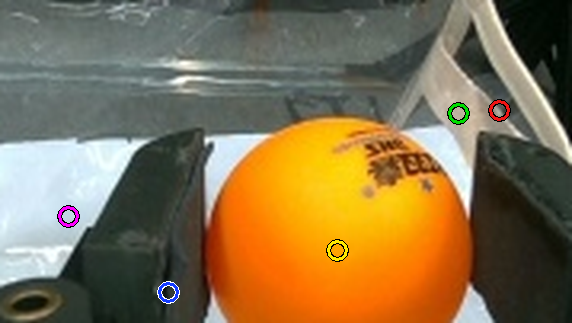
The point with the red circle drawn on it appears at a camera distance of 29.5 cm.
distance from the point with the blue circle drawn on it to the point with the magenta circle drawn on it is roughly 34.4 cm
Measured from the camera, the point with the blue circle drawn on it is 7.2 cm away.
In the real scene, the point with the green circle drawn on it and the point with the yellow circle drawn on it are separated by 23.5 cm, point to point.
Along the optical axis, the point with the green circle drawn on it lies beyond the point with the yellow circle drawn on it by 22.3 cm.
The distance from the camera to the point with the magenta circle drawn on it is 39.6 cm.
